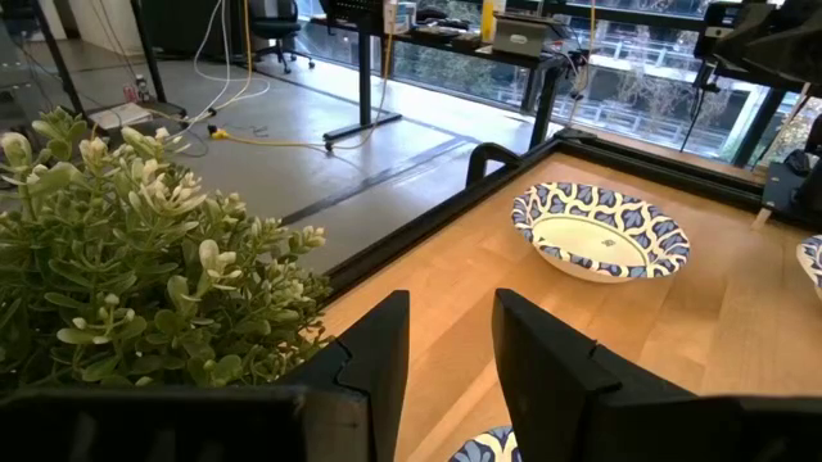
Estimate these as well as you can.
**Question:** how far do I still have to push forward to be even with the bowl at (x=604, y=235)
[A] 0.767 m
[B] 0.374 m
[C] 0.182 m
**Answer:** [B] 0.374 m

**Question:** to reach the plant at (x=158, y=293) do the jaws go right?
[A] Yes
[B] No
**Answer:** [B] No

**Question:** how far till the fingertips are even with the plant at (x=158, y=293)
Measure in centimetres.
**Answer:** 1.6 cm

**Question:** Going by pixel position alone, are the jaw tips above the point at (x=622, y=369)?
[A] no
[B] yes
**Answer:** [B] yes

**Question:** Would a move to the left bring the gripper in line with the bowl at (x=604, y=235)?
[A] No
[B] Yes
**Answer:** [A] No

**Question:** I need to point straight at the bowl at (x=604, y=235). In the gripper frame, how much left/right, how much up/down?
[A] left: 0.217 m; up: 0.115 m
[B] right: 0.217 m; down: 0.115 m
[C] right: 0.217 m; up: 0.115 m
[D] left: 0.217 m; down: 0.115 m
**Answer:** [B] right: 0.217 m; down: 0.115 m

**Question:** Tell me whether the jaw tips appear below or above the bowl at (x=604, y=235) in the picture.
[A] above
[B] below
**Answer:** [B] below

